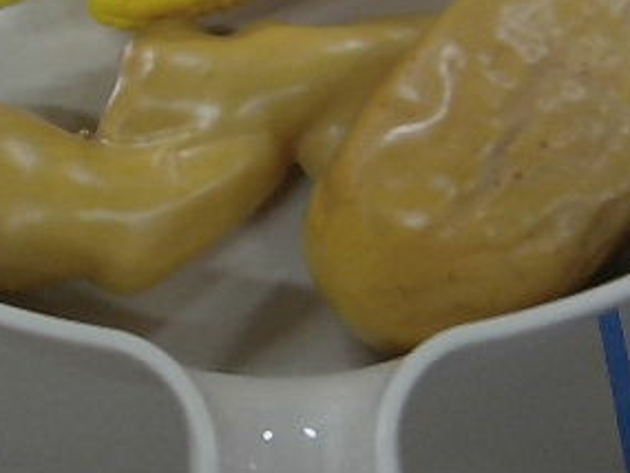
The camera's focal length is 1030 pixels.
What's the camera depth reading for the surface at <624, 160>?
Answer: approximately 17.7 centimetres
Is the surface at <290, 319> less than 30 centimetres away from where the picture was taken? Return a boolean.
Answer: true
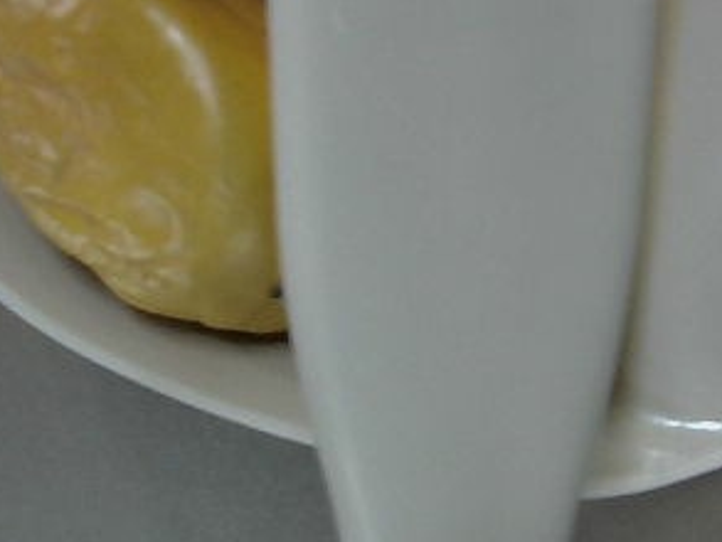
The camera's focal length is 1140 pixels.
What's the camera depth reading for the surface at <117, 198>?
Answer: approximately 19.1 centimetres
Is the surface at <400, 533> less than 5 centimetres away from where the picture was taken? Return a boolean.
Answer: false
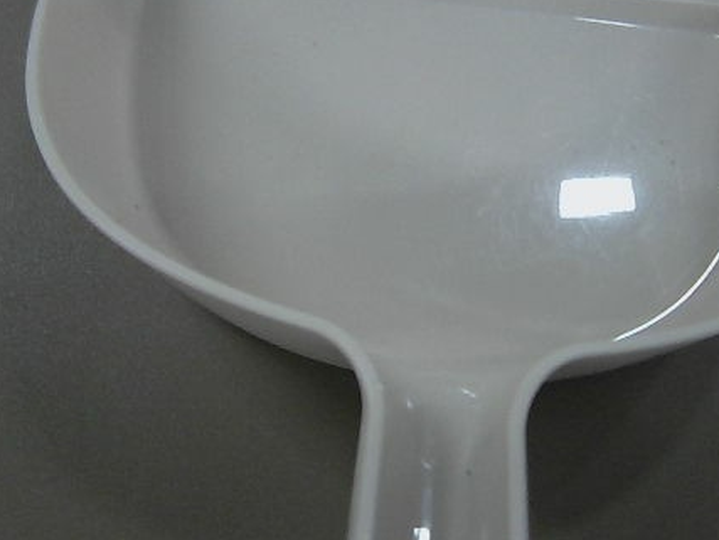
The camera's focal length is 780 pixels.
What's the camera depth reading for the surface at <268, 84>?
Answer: approximately 24.9 centimetres
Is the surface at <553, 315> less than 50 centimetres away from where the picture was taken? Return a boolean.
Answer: true
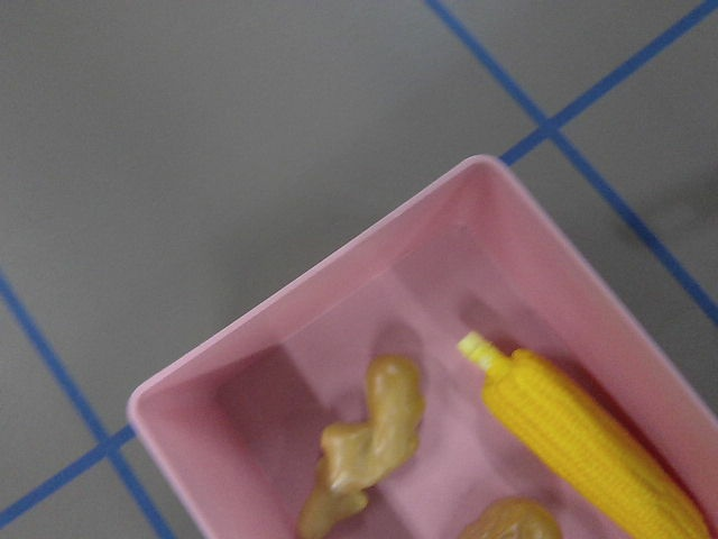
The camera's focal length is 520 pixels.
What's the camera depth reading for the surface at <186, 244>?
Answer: approximately 38.0 centimetres
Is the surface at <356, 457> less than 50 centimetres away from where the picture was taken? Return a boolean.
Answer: true
